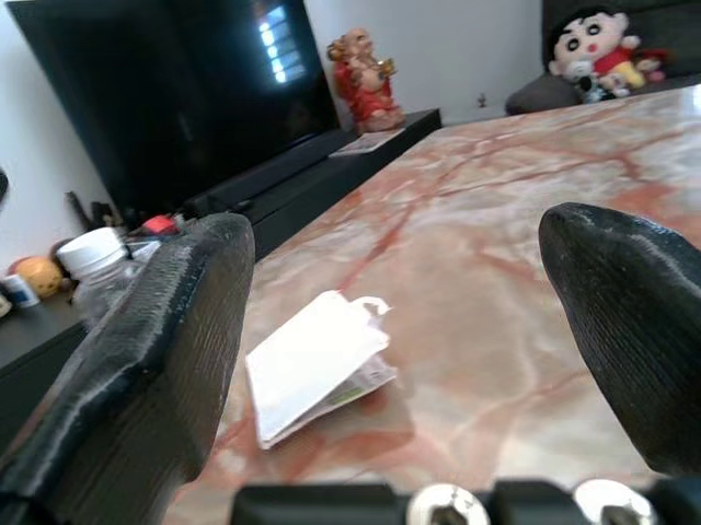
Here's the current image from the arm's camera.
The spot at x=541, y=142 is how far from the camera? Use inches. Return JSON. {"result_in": 24.0}
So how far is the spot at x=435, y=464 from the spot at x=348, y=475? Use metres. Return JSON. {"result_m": 0.043}
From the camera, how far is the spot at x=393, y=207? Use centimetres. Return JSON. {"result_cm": 55.1}
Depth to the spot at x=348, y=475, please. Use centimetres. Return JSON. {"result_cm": 22.1}
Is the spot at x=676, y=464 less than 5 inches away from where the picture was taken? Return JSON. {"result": true}
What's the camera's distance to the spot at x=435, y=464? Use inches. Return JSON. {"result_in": 8.3}
